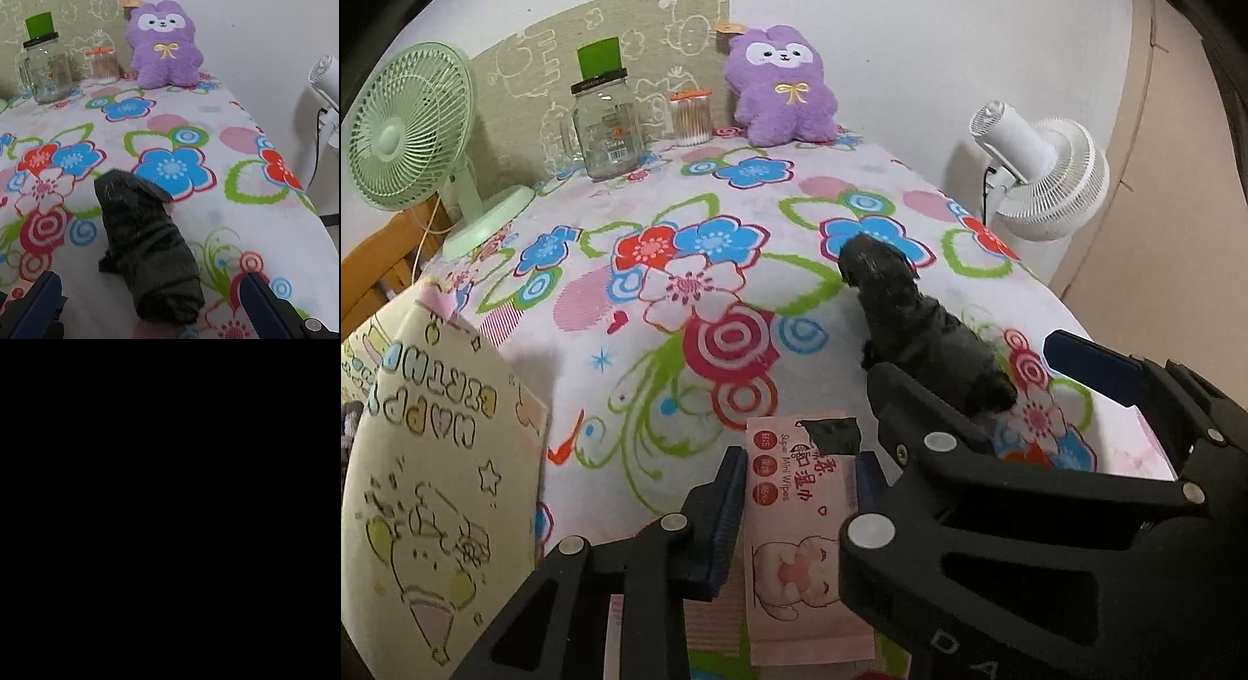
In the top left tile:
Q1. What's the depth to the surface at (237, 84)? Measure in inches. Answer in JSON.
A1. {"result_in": 23.2}

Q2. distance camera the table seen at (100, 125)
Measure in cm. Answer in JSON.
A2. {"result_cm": 31.9}

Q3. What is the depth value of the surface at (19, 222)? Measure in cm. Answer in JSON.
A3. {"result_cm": 18.2}

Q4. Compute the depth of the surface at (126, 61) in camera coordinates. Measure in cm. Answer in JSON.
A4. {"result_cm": 53.3}

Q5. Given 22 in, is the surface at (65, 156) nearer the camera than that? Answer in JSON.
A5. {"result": true}

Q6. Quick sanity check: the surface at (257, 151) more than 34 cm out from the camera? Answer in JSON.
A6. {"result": false}

